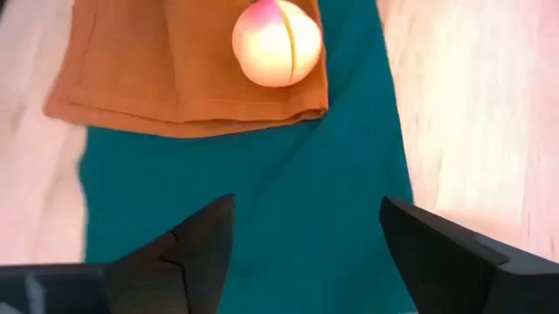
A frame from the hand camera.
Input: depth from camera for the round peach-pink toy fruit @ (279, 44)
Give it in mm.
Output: 156 mm.
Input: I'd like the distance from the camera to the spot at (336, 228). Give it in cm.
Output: 17.3 cm.
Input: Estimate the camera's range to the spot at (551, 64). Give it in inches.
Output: 6.8 in.
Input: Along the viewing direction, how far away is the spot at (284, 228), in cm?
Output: 17.9 cm.
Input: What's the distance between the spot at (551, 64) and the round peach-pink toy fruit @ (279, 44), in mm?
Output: 168 mm.
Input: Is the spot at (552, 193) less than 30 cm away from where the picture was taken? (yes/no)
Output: Yes.
